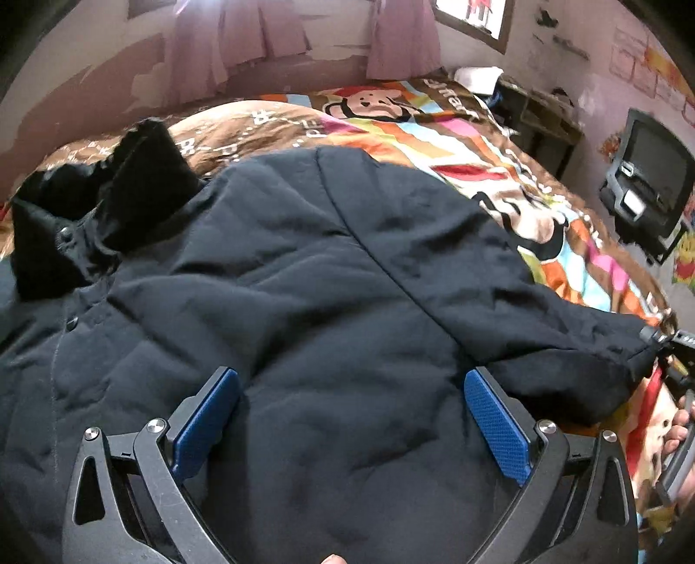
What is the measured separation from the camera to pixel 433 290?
0.13 metres

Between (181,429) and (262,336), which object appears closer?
(181,429)

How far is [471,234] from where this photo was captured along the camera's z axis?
0.499ft

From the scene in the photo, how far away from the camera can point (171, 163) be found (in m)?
0.16

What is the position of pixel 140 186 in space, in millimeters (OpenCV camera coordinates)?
(-164, -84, 150)

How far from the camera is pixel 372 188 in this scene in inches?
6.39

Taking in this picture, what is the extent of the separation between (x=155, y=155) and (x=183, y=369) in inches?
6.68

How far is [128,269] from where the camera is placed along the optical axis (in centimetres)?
13.8

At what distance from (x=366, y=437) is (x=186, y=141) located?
333mm

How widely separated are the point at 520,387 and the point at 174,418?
0.14 m

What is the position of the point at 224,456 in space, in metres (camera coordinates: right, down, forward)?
(-0.049, 0.065, 0.082)

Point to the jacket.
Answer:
[303,303]

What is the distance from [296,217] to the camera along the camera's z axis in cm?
14.5

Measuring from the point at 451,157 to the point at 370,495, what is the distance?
0.57m

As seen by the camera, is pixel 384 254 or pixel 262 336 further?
pixel 384 254

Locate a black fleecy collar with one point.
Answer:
(108, 208)

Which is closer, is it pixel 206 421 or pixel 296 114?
pixel 206 421

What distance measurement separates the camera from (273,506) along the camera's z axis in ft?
0.23

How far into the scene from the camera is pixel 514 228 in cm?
31.3
